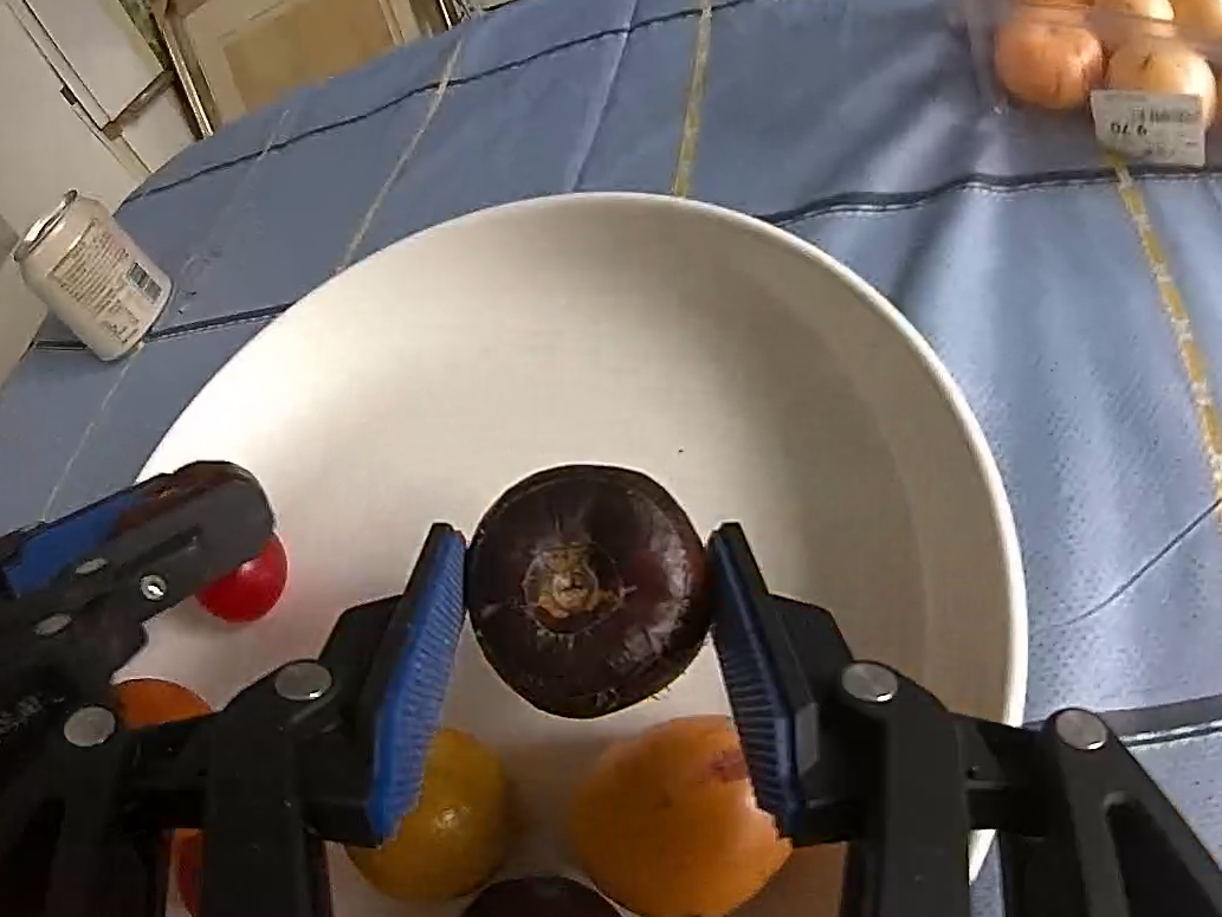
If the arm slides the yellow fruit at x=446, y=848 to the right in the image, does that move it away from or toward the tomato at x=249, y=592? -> Away from
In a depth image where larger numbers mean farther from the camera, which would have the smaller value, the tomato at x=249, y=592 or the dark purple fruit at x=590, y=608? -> The dark purple fruit
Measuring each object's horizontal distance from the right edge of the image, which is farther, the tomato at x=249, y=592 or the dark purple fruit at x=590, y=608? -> The tomato
